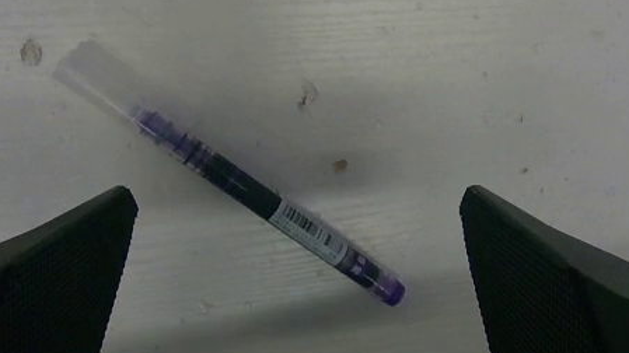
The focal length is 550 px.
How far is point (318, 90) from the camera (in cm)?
18.8
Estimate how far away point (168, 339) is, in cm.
19.7
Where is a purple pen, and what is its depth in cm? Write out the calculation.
Position in the image: (86, 70)
Edge pixels: (68, 55), (400, 281)
Apparent size = √((400 − 68)² + (281 − 55)²) = 402 px
Actual size ≈ 14.1 cm
Depth = focal length × actual size ÷ apparent size = 550 × 14.1 ÷ 402 = 19.3 cm
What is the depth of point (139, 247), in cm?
18.9
